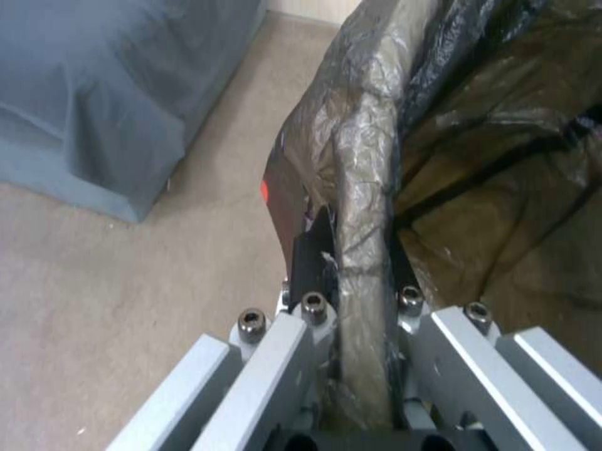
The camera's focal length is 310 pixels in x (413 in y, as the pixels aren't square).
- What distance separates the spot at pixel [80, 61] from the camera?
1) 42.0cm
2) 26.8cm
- 1
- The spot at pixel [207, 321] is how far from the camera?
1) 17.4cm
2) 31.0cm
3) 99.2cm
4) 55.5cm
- 4
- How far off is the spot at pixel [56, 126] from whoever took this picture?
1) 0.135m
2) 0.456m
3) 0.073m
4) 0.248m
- 2
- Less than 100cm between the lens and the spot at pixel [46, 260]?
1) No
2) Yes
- 2
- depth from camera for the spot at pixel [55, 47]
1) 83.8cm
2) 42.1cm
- 2
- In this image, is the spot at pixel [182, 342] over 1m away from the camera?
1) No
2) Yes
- 1
